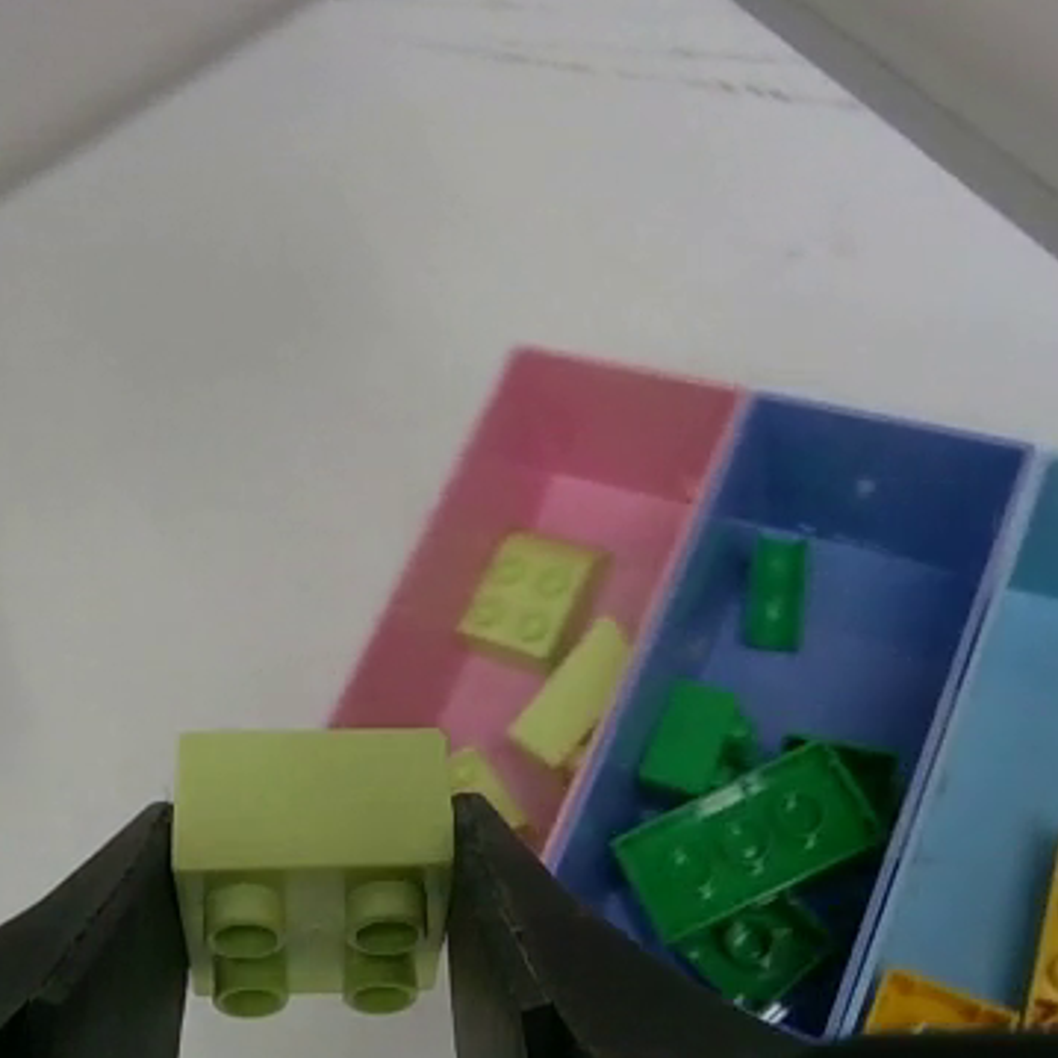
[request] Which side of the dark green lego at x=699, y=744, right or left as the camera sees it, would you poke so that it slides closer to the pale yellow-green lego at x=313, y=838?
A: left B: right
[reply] B
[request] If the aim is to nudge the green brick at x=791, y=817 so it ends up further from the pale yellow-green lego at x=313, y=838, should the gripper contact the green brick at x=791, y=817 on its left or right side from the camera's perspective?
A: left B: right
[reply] A
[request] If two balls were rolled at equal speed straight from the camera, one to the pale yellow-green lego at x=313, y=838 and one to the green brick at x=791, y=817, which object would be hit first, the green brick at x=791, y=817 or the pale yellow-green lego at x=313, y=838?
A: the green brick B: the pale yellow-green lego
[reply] B
